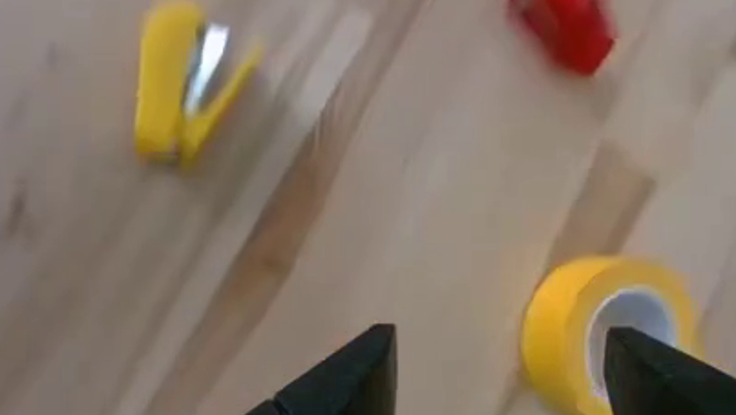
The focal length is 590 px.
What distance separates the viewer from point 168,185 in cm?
17.5

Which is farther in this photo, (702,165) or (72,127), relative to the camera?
(702,165)

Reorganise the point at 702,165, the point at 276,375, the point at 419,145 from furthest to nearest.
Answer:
the point at 702,165
the point at 419,145
the point at 276,375

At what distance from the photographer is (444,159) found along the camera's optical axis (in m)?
0.207

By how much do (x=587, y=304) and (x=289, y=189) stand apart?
107 mm

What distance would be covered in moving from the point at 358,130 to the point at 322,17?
37mm

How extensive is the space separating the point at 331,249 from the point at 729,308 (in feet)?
0.642

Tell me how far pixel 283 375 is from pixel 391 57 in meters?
0.108

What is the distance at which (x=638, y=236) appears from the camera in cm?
23.7

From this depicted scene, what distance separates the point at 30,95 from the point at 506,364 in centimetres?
16.7

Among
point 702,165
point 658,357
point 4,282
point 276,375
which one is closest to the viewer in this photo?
point 658,357

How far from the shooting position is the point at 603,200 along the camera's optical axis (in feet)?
0.760

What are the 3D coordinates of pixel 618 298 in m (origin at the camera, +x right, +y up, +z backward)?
(0.092, -0.033, -0.205)

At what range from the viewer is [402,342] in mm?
196

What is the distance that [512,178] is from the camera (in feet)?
0.710

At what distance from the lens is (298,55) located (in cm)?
19.1

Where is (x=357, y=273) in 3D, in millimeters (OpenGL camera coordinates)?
(-3, -21, -193)

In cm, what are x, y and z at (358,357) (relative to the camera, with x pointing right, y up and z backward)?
(-0.1, -2.2, -8.7)

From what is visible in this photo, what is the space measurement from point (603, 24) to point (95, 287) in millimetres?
186

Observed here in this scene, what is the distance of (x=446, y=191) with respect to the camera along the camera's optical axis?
20.6 centimetres

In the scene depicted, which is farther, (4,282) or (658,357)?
(4,282)

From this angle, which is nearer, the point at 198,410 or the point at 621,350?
the point at 621,350

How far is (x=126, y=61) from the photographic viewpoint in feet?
0.571
